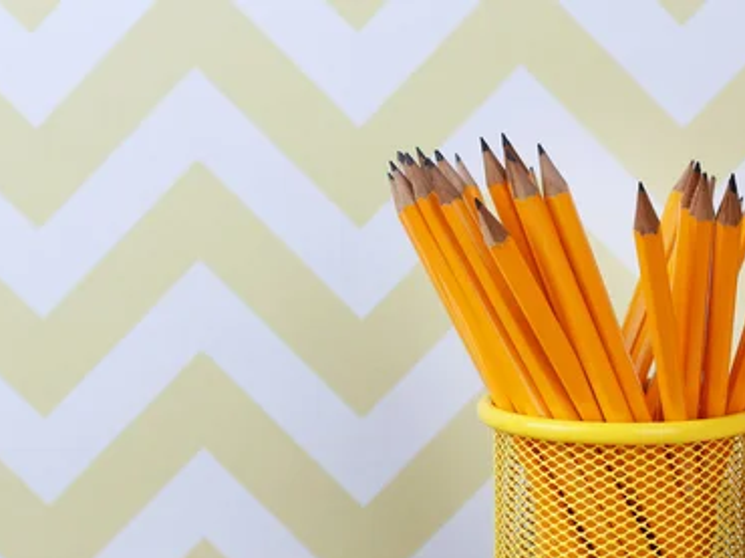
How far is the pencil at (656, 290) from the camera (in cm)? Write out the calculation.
Opposite edges: (639, 187), (678, 420)
Physical span parallel to the image plane ≈ 7.0 cm
Span in the image = √((678 − 639)² + (420 − 187)²) = 236 px
Focal length ≈ 2770 px
Distance from the camera = focal length × physical span ÷ span in the image = 2770 × 7.0 ÷ 236 = 82.2 cm
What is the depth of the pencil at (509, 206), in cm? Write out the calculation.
Opposite edges: (481, 138), (546, 288)
Physical span parallel to the image plane ≈ 4.9 cm
Span in the image = √((546 − 481)² + (288 − 138)²) = 163 px
Distance from the camera = focal length × physical span ÷ span in the image = 2770 × 4.9 ÷ 163 = 83.3 cm
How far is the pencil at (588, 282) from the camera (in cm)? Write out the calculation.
Opposite edges: (537, 144), (644, 420)
Physical span parallel to the image plane ≈ 8.8 cm
Span in the image = √((644 − 537)² + (420 − 144)²) = 296 px
Distance from the camera = focal length × physical span ÷ span in the image = 2770 × 8.8 ÷ 296 = 82.4 cm
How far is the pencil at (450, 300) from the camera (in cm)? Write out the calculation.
Opposite edges: (390, 170), (510, 407)
Physical span parallel to the image plane ≈ 8.1 cm
Span in the image = √((510 − 390)² + (407 − 170)²) = 266 px
Distance from the camera = focal length × physical span ÷ span in the image = 2770 × 8.1 ÷ 266 = 84.3 cm
